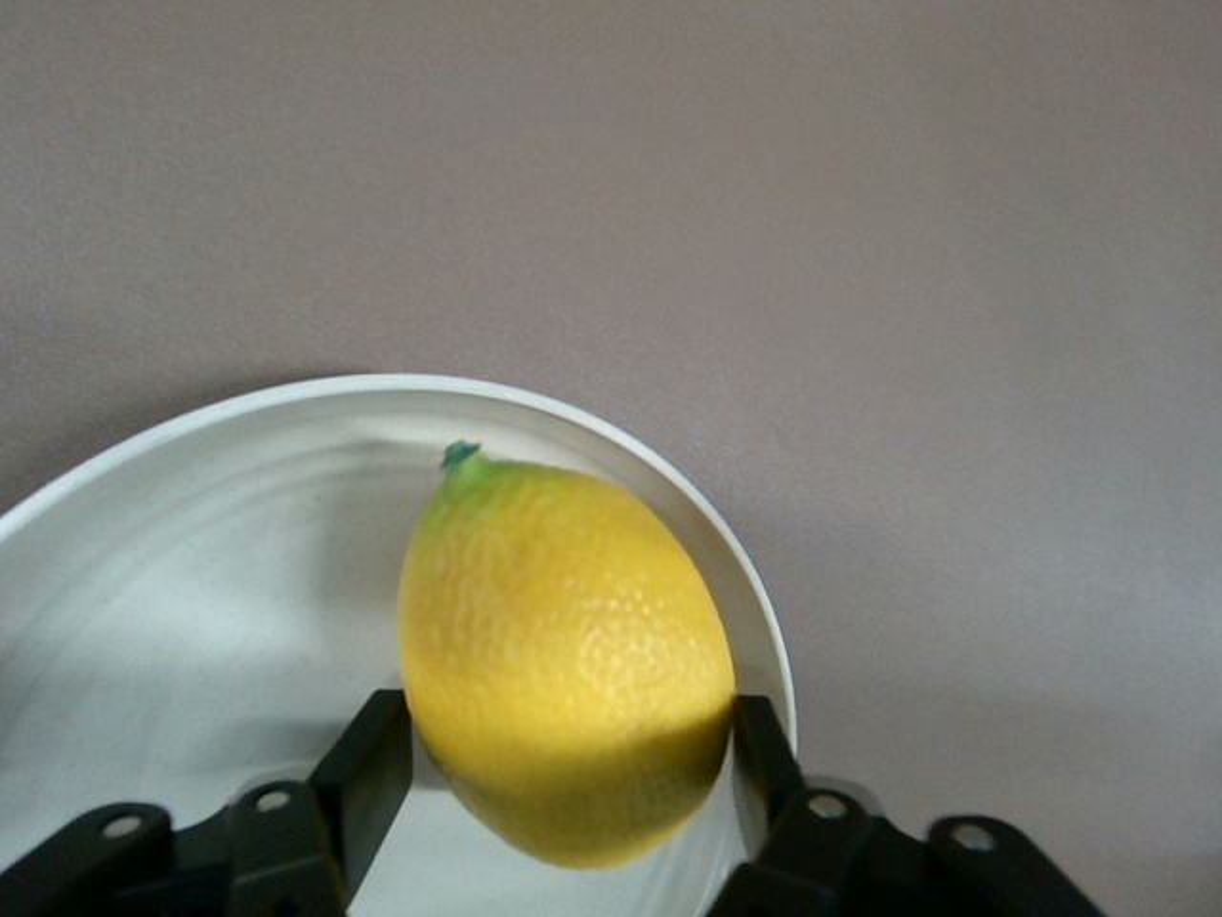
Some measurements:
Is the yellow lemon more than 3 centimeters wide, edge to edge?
yes

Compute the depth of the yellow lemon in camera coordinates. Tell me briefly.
Depth: 12.2 centimeters.

